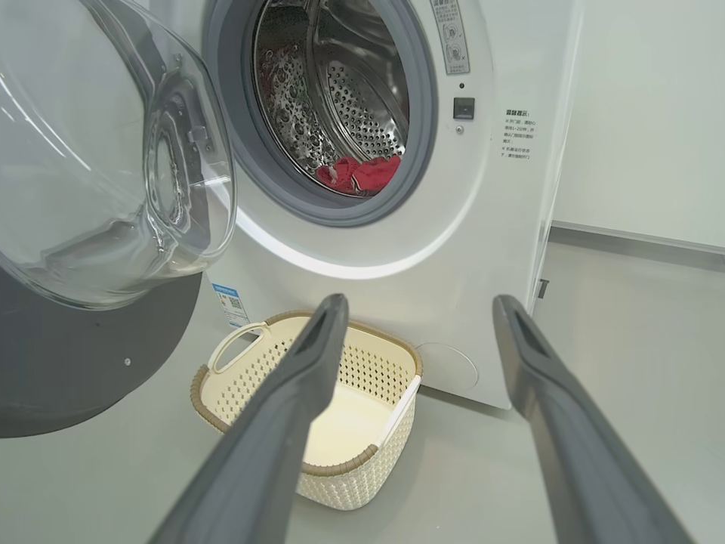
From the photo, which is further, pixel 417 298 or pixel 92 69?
pixel 417 298

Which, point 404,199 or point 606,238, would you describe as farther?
point 606,238

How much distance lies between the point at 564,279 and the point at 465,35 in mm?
747

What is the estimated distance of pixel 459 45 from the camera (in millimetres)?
373

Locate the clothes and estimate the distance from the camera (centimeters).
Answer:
(361, 173), 58.4 centimeters

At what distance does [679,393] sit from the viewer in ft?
1.92

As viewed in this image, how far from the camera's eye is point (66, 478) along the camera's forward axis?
0.59 meters

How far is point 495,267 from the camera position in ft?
1.48

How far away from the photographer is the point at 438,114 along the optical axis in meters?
0.42

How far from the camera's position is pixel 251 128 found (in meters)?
0.61

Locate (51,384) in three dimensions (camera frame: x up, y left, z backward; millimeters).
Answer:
(-85, 231, -288)

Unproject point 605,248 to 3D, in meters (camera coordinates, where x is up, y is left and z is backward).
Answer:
(0.073, -0.724, -1.031)

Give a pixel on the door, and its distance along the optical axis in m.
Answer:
(35, 355), 0.280 m

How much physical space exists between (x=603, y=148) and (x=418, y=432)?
0.81 m

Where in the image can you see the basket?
(254, 378)

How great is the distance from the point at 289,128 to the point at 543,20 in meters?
0.42

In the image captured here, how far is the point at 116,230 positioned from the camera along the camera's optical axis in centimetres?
31.9

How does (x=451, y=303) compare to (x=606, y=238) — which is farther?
(x=606, y=238)

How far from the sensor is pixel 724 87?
0.70 m

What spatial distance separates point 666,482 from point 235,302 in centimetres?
79.3
